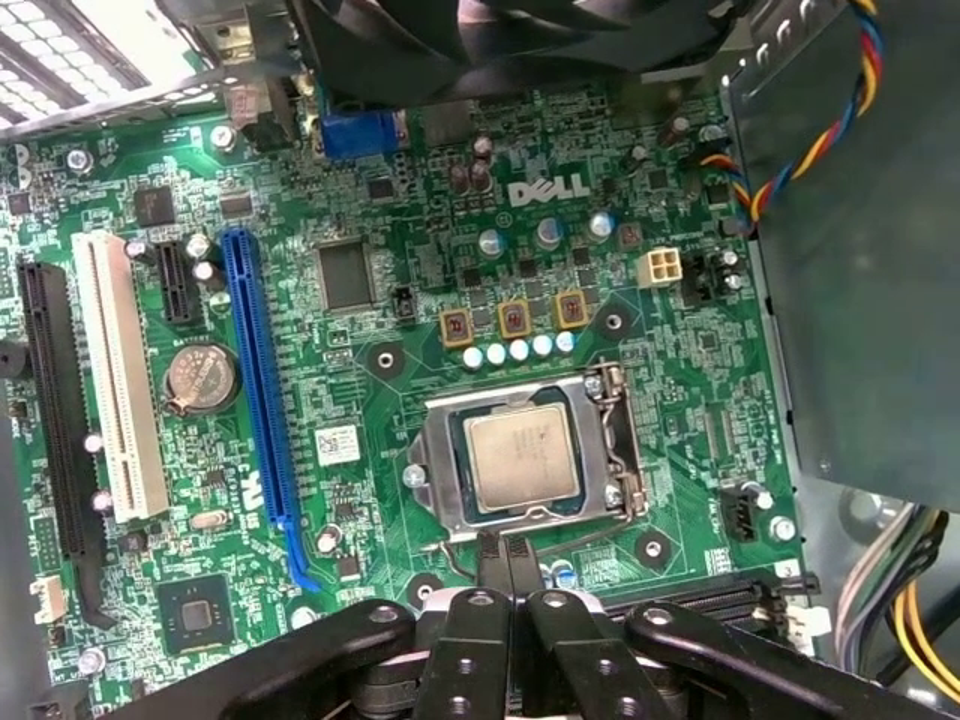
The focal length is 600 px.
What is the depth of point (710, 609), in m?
0.191
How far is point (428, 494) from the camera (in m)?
0.192
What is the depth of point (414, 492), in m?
0.193
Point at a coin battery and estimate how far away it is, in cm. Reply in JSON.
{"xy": [200, 377], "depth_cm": 18.5}
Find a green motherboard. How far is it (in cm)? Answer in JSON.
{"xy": [377, 197], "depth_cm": 19.5}
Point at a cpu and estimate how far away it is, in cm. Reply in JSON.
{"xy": [518, 458], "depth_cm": 18.9}
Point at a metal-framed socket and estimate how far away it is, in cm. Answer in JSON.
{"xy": [432, 477], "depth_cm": 19.2}
